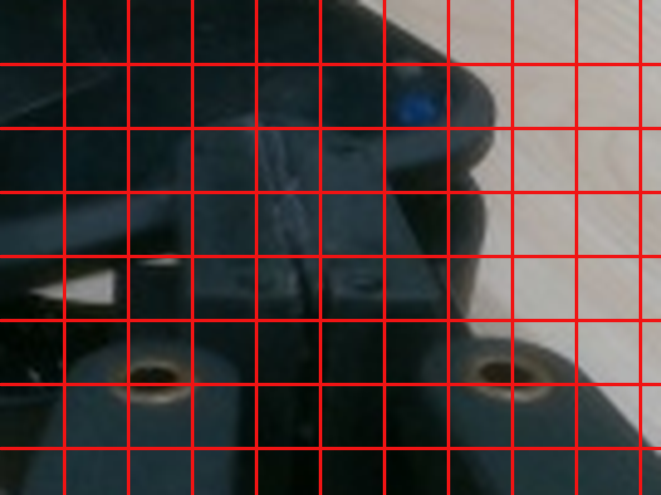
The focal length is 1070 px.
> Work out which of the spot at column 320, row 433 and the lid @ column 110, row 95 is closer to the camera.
the spot at column 320, row 433
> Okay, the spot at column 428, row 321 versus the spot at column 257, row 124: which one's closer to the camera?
Should be the spot at column 428, row 321.
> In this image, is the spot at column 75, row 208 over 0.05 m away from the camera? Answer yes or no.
Yes.
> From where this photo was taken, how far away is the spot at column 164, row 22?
Estimated at 0.145 m.
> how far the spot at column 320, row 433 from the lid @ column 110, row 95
Approximately 0.063 m.
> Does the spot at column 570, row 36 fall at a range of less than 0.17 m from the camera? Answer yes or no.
No.
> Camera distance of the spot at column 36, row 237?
0.113 m.
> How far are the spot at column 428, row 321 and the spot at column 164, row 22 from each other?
Straight line: 0.082 m.
